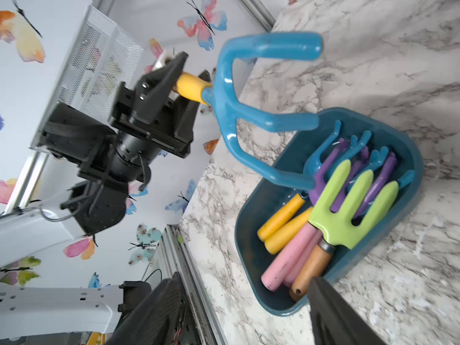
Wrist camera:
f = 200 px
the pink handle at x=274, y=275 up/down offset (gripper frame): 0.143 meters down
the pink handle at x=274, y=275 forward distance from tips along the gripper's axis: 0.125 meters
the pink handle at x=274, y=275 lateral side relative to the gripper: right
